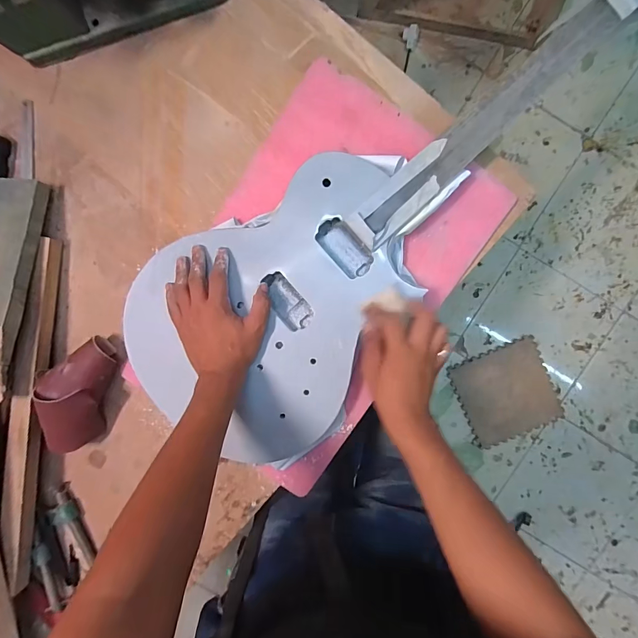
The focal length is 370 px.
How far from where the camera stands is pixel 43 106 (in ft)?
1.78

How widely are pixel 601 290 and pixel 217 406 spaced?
4.223 ft

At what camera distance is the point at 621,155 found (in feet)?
3.63

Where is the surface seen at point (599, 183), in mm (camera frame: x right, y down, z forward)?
(895, -435, 1129)

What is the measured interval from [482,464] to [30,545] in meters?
1.18

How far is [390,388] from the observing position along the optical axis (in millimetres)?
425

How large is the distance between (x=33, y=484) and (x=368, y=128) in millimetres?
700

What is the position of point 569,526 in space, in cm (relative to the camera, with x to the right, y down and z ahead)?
(84.4, 69.1, 125.4)

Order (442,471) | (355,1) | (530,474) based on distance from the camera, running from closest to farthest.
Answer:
(442,471) < (355,1) < (530,474)

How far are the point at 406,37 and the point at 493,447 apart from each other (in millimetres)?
1337

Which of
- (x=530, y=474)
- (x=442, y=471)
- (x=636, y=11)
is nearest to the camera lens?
(x=442, y=471)

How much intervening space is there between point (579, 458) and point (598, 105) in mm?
1125

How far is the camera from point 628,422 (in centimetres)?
119.9

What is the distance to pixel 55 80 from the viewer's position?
53.6 cm

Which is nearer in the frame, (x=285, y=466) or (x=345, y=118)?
(x=345, y=118)

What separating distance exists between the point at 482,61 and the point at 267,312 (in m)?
1.18

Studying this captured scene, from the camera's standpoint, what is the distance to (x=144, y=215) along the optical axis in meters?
0.55

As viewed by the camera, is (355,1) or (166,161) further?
(355,1)

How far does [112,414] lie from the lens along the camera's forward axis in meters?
0.59

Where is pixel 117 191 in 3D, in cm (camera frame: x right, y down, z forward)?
(-29.5, -18.9, 54.8)

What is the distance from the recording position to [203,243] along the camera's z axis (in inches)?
19.52

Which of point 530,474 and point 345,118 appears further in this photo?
point 530,474

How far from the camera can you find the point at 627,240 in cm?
113.7
